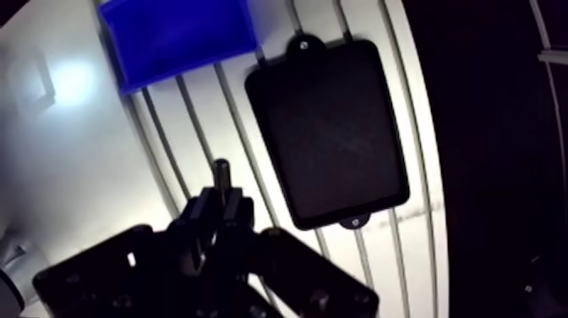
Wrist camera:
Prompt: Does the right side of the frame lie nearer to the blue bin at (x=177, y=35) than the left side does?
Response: no

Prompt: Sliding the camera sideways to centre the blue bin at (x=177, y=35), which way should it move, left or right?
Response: left

